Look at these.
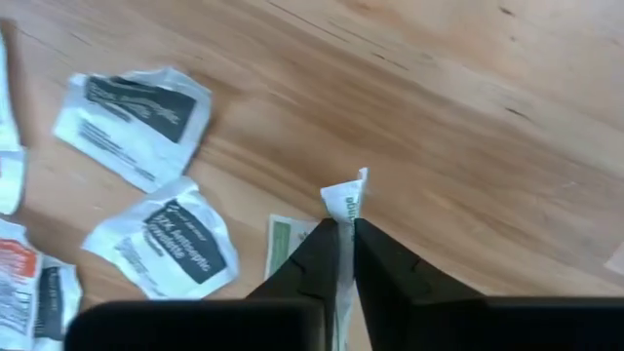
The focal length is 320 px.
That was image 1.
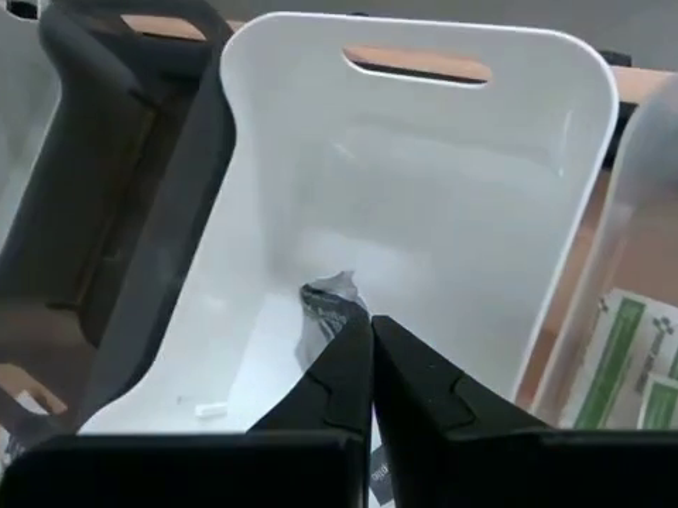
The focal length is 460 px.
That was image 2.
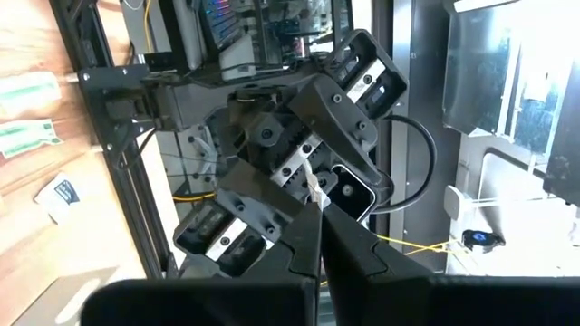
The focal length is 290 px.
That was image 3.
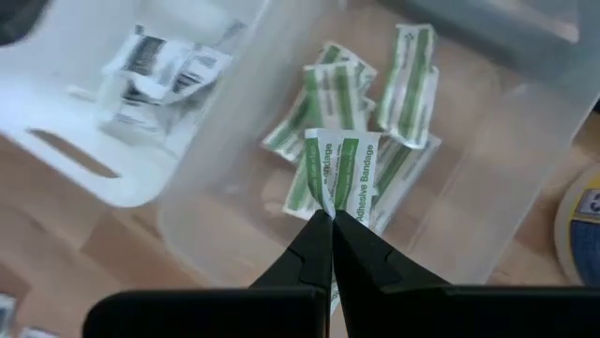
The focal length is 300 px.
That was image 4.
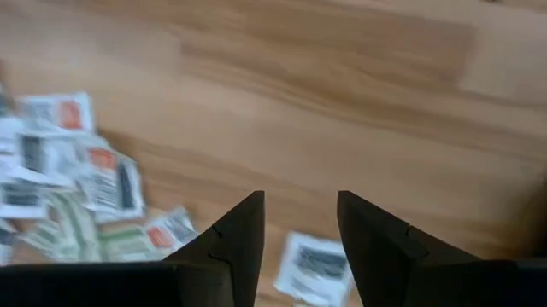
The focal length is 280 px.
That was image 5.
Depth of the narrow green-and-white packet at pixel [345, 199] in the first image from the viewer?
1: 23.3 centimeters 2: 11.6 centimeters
2
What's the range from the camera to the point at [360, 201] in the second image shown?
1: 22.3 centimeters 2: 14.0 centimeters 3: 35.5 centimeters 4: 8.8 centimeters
1
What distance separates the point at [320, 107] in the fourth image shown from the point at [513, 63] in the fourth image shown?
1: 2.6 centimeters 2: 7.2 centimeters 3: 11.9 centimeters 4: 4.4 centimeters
3
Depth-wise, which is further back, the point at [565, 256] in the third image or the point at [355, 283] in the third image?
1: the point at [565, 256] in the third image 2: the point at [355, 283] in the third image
1
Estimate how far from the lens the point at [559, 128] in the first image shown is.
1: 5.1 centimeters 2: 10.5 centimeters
2
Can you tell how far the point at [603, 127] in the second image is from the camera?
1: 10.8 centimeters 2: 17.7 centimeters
1
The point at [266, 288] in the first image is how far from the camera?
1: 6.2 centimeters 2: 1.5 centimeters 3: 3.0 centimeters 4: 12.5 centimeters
1
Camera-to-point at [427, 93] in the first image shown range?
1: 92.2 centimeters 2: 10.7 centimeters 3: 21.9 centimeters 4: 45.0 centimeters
2
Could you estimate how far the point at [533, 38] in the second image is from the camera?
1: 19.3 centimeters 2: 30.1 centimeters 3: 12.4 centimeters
3
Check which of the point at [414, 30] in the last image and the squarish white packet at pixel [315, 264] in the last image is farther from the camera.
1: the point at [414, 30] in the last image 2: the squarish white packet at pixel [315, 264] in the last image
2
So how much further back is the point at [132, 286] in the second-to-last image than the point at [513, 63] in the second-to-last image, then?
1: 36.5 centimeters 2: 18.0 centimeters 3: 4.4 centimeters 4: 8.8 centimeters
3
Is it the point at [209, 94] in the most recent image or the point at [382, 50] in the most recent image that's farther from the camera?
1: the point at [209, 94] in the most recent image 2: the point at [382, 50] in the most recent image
1
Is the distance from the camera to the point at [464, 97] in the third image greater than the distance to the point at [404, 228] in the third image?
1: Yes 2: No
2
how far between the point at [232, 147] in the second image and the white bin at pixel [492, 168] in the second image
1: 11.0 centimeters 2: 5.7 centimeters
1
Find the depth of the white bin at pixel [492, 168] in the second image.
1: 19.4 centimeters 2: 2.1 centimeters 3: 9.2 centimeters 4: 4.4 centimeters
1
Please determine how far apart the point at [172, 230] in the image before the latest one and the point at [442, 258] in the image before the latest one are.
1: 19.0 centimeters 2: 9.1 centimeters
1
